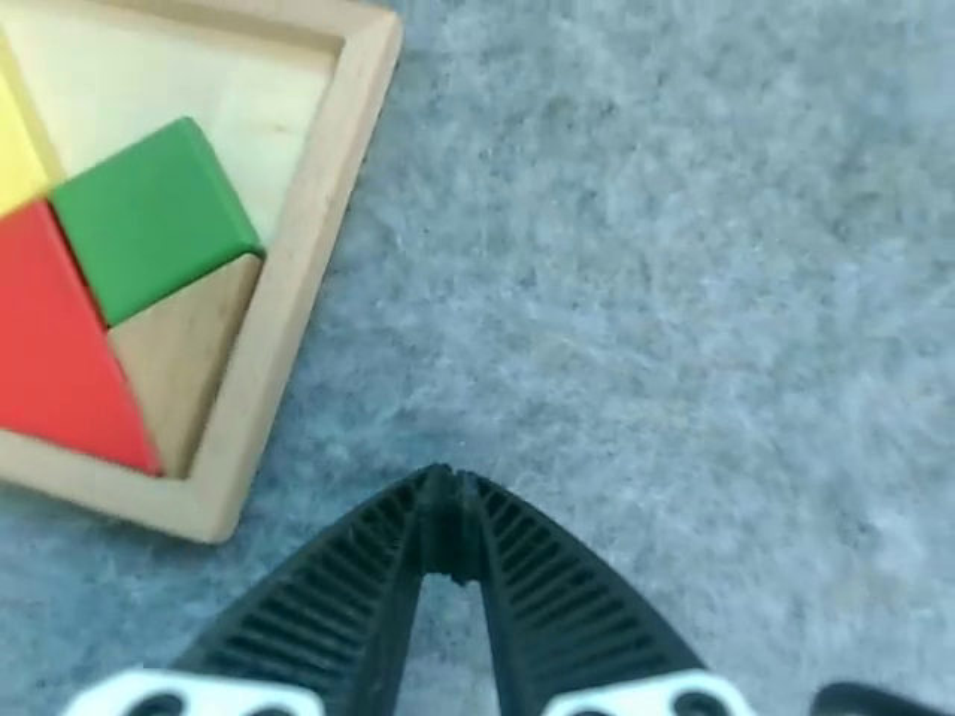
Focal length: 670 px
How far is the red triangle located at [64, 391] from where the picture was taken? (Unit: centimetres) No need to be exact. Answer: 14 cm or so.
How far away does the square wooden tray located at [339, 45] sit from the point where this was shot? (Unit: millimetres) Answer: It's 152 mm away.
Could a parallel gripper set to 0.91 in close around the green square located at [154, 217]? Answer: No.
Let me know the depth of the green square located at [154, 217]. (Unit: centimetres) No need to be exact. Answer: That's 14 cm.
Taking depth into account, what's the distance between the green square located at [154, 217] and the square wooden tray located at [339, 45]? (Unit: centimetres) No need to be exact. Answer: roughly 6 cm
